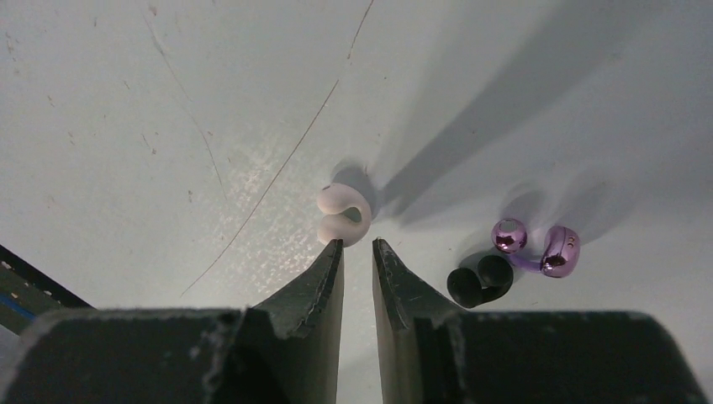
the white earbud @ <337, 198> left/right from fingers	8 millimeters to the left
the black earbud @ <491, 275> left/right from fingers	53 millimeters to the right
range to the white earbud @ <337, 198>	148 millimeters
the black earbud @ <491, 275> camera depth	144 millimeters
